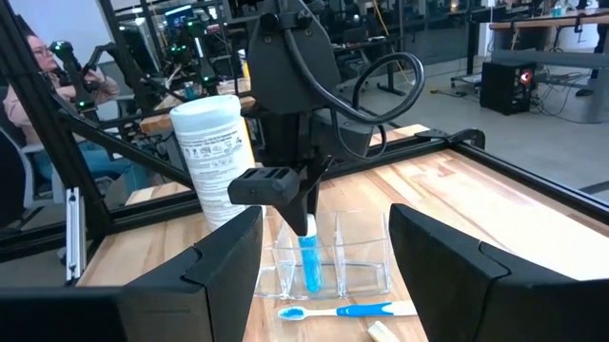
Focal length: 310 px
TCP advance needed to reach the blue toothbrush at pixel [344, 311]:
17 centimetres.
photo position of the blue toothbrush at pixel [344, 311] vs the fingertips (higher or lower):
Lower.
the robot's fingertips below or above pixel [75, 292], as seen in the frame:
Above.
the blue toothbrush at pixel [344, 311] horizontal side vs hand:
Right.
